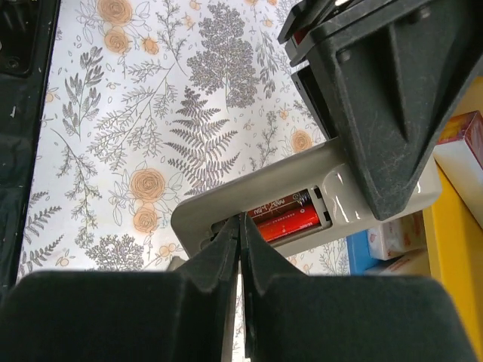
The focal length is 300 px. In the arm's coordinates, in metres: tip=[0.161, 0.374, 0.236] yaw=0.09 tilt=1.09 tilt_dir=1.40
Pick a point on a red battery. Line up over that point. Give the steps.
Red battery: at (299, 219)
Spot straight below the gripper: (239, 222)
Gap right in the image ≈ 0.022 m
Gap up in the image ≈ 0.001 m
Image right, in the arm's axes = (cos(yaw), sin(yaw)) = (cos(0.09), sin(0.09)) = (0.996, 0.090)
Image up, in the arm's axes = (-sin(yaw), cos(yaw)) = (-0.090, 0.996)
Move = gap right · image right + gap up · image up = 0.022 · (0.996, 0.090) + 0.001 · (-0.090, 0.996) = (0.022, 0.003) m
Goal = tip + move = (0.161, 0.374) + (0.022, 0.003) = (0.183, 0.377) m
Length of the move = √(0.022² + 0.003²) = 0.022 m
Lined up before the move (within 0.02 m)? 0.022 ≥ 0.02, so no
